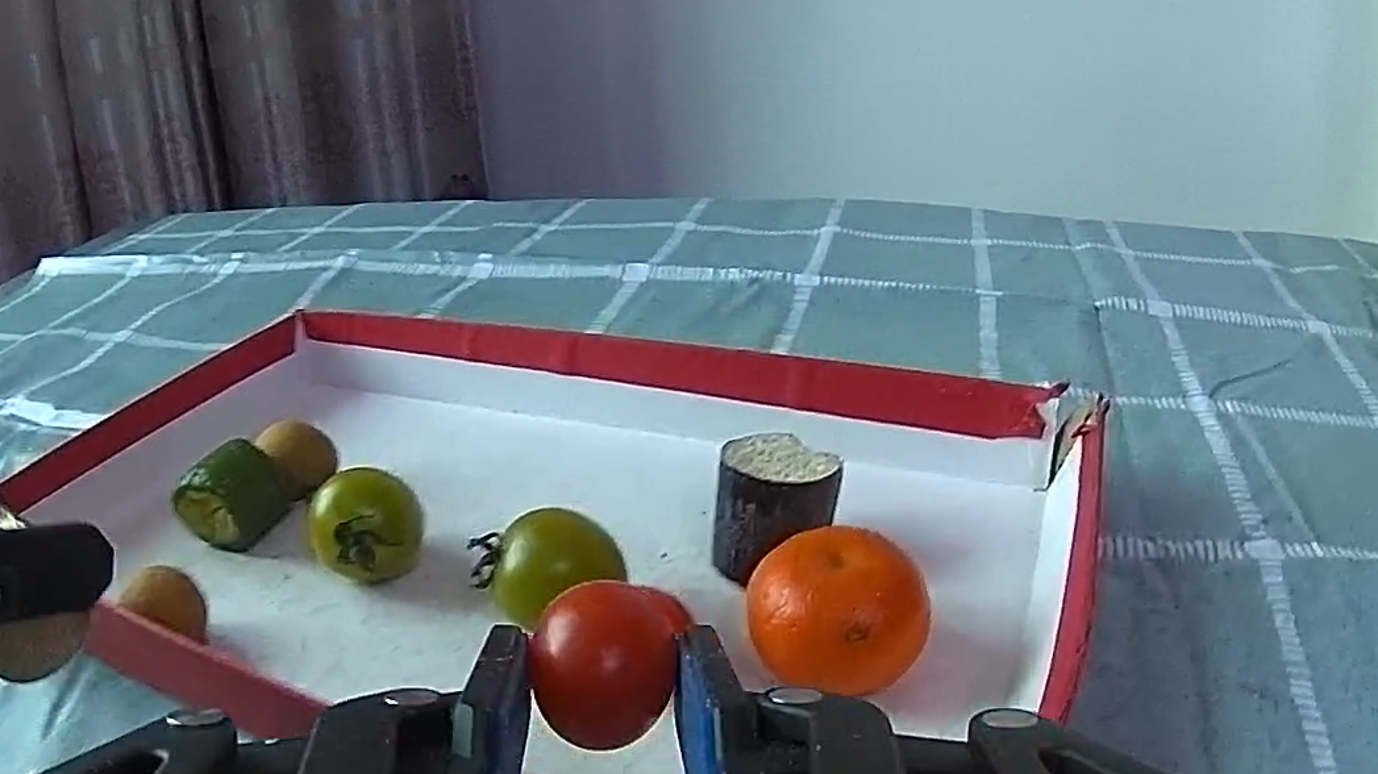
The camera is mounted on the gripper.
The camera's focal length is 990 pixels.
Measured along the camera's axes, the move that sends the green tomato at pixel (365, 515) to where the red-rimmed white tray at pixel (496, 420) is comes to 28 mm to the right, 27 mm up and 102 mm forward.
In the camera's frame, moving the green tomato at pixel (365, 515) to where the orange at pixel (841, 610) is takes 122 mm to the right, 16 mm down and 56 mm back.
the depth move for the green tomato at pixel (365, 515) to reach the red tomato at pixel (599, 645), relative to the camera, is closer
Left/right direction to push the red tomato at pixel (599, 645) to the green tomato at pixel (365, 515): left.
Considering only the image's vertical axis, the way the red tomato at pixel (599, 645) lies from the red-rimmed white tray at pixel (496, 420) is down.
